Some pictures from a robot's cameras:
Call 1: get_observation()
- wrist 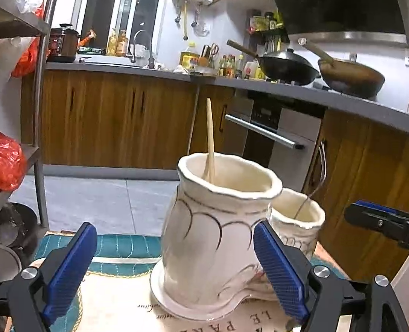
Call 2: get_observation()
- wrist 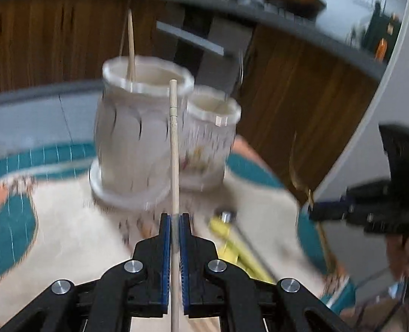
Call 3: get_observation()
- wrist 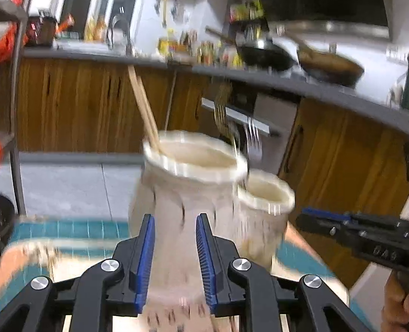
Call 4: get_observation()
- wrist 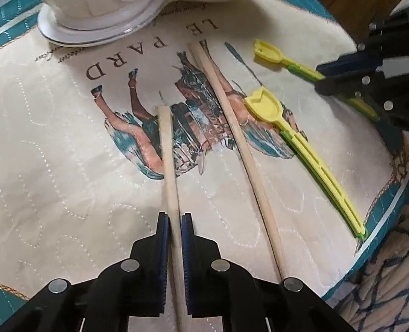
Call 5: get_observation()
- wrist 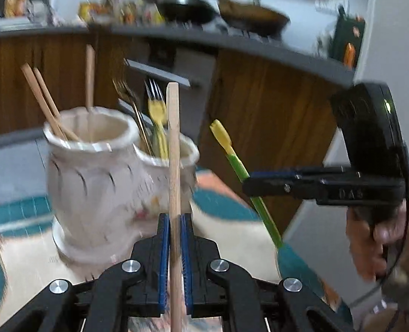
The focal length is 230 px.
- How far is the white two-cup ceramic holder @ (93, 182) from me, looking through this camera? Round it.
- ~16 centimeters
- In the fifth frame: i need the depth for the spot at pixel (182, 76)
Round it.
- ~80 centimeters
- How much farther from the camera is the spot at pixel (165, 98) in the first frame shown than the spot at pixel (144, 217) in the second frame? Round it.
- 124 centimeters
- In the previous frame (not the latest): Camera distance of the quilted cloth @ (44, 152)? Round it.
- ~12 centimeters
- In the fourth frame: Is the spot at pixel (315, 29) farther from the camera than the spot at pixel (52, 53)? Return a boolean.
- true
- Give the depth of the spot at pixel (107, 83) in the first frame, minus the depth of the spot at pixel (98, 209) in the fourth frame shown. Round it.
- 120 centimeters
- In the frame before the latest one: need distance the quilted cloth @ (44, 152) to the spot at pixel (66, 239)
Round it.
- ~6 centimeters
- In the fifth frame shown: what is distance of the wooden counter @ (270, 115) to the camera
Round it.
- ~60 centimeters
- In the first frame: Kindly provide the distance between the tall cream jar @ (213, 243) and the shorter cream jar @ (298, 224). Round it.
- ~9 centimeters
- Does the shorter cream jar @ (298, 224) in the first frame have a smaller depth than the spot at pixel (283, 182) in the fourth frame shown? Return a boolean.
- false
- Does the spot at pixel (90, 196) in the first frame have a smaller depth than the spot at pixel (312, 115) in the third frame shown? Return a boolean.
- false
